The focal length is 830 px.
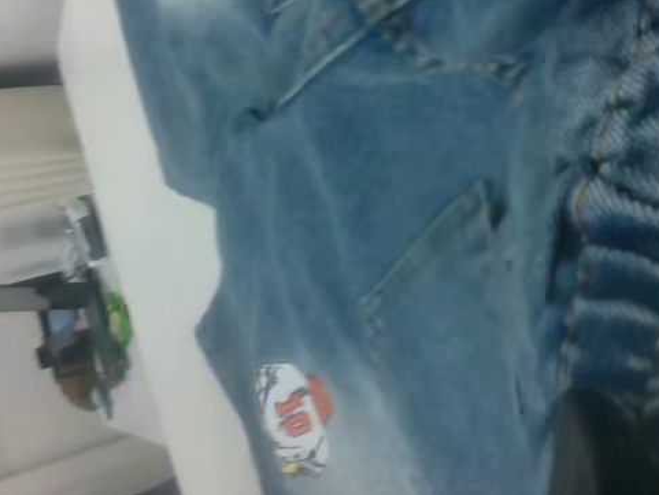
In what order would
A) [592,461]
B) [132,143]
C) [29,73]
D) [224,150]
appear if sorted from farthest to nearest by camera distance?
[29,73], [132,143], [224,150], [592,461]

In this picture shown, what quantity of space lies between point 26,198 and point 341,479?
0.787 metres

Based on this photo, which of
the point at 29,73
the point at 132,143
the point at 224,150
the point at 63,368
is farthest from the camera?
the point at 63,368

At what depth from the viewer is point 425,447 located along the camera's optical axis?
0.316 m

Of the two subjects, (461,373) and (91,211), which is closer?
(461,373)

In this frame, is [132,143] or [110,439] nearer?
[132,143]

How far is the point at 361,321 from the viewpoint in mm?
328

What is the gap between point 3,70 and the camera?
1.035 metres

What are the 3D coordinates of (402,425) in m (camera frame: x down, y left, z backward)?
(0.069, -0.028, -0.326)

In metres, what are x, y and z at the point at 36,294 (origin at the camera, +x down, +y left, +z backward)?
(0.131, 0.827, -2.361)

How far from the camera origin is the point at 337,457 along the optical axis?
390 millimetres

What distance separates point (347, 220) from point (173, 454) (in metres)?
0.670

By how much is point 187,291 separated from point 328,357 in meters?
0.337

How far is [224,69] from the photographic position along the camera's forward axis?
372 mm

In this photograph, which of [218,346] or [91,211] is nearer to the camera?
[218,346]

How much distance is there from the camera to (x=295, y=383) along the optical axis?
40.2 cm

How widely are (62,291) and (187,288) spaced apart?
5.927 ft

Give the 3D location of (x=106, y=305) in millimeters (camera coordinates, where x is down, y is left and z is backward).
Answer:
(139, 541, -2025)

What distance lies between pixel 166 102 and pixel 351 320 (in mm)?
178

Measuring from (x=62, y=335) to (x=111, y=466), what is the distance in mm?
897

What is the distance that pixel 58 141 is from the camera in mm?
1037

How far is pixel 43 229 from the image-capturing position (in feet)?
7.571

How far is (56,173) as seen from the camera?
105.1 centimetres
